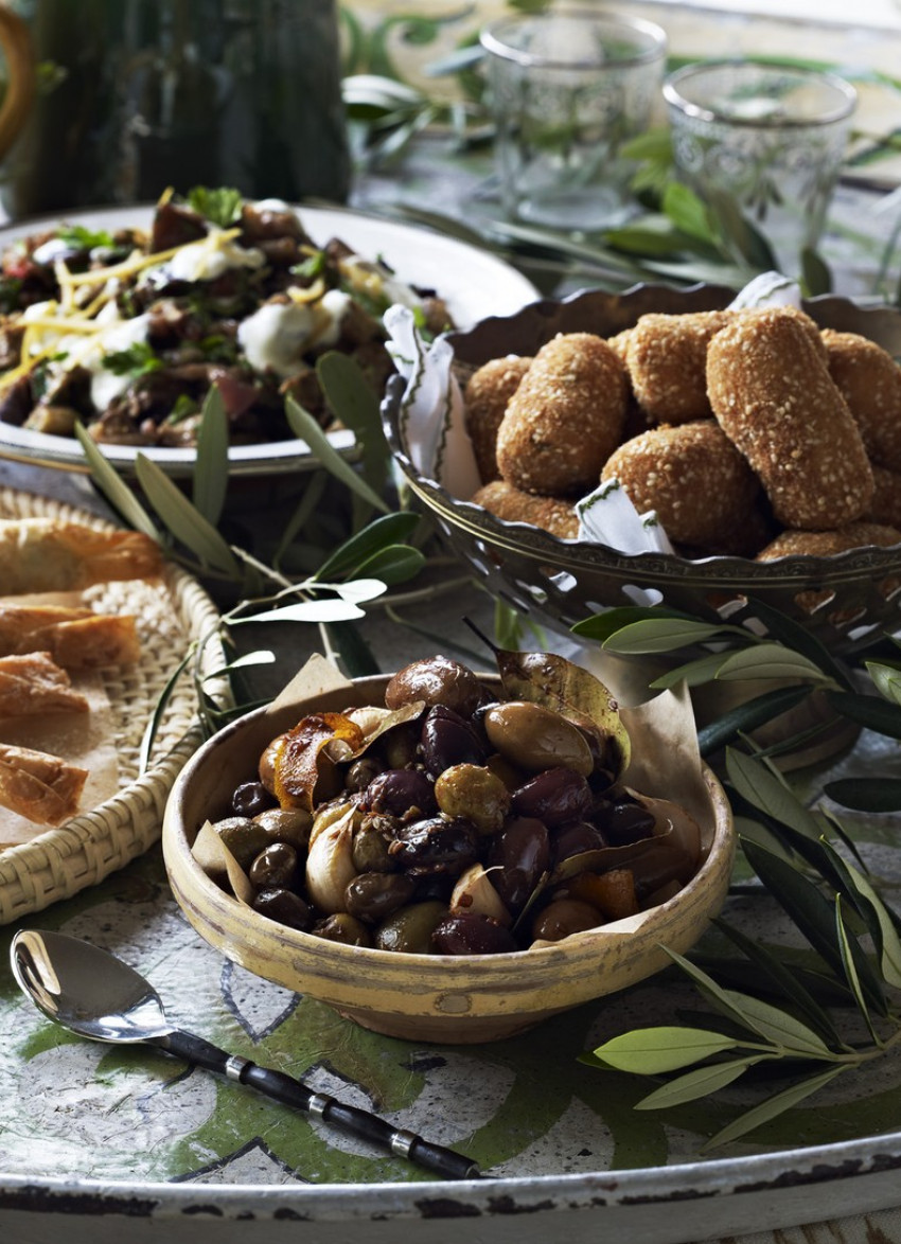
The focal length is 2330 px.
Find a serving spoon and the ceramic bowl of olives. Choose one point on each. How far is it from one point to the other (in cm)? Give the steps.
Serving spoon: at (141, 1019), depth ~ 64.1 cm
Ceramic bowl of olives: at (452, 842), depth ~ 61.0 cm
Gap in the image plane ~ 10.0 cm
Depth gap = 64.1 - 61.0 = 3.1 cm
Total distance = sqrt(gap in the image plane**2 + depth gap**2) = sqrt(10.0**2 + 3.1**2) = 10.5 cm
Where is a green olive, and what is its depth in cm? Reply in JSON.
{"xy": [536, 738], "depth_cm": 63.5}
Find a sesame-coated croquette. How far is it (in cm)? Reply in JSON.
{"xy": [789, 420], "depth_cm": 71.4}
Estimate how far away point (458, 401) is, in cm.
78.6
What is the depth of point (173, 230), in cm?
95.7
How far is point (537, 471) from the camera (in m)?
0.744
